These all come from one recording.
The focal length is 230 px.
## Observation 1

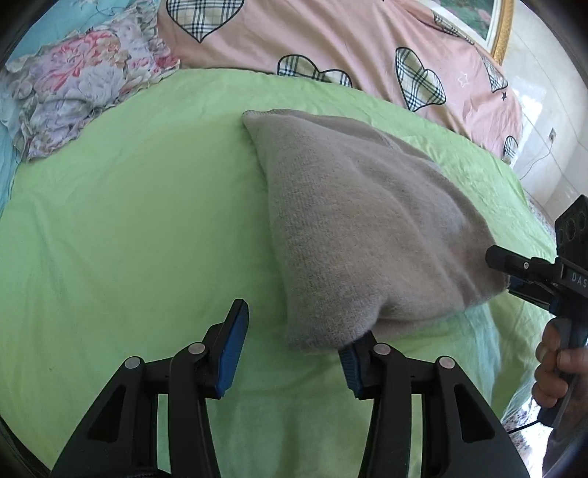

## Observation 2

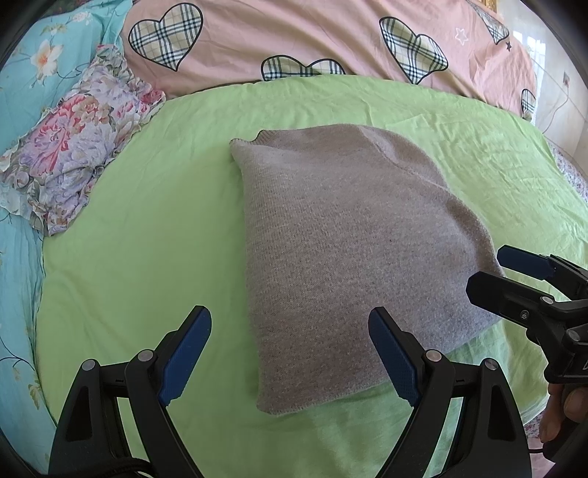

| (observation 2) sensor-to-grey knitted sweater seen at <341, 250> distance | 15.2 centimetres |
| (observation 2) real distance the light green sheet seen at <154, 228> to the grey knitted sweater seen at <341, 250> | 22.4 centimetres |
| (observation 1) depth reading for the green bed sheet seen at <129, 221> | 15.3 centimetres |
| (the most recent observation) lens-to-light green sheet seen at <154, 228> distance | 24.5 centimetres |
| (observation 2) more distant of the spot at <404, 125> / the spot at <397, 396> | The spot at <404, 125> |
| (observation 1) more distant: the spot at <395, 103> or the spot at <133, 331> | The spot at <395, 103> |
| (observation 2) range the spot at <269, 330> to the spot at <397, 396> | 11.6 centimetres |
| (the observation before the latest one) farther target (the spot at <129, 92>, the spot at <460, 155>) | The spot at <460, 155> |
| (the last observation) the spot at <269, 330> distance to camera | 13.7 centimetres |
